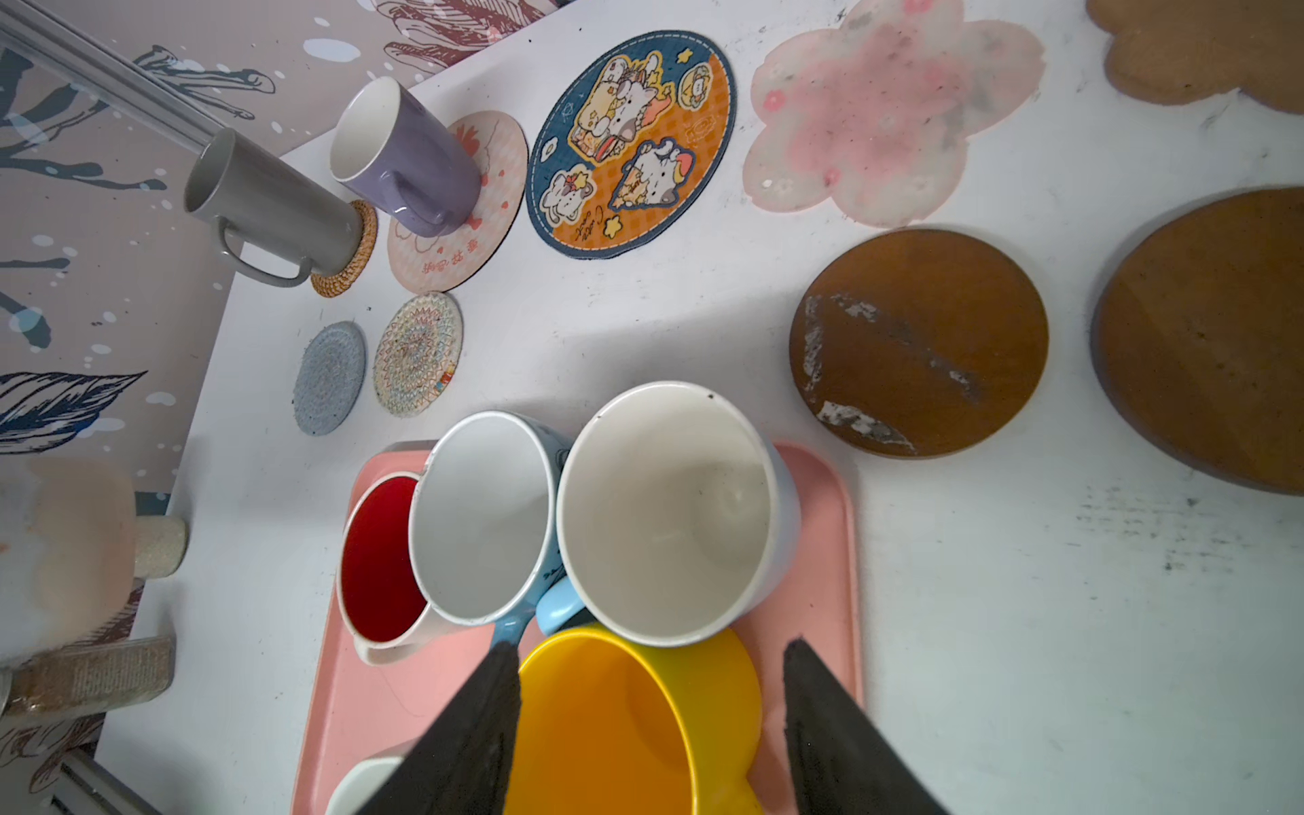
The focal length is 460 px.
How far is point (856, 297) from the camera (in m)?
0.238
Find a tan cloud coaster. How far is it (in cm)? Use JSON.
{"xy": [1184, 49], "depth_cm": 20.5}
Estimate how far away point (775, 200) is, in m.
0.284
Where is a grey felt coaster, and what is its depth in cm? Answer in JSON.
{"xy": [332, 369], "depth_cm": 45.0}
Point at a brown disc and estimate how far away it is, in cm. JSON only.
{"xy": [917, 341], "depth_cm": 22.1}
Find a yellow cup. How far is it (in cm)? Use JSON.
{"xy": [640, 722], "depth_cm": 23.6}
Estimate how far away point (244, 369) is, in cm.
54.5
